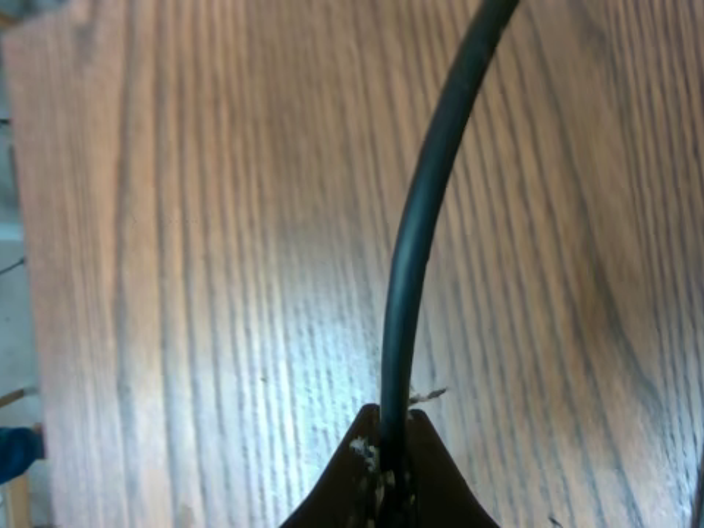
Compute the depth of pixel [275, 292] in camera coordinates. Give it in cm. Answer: 18.4 centimetres.
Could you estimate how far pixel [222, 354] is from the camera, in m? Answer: 0.196 metres.
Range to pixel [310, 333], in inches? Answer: 7.0 inches.
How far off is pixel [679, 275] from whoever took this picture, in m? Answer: 0.124 metres.
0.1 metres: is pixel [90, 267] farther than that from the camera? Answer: Yes.
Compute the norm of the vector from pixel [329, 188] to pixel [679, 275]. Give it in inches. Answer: 4.5 inches.
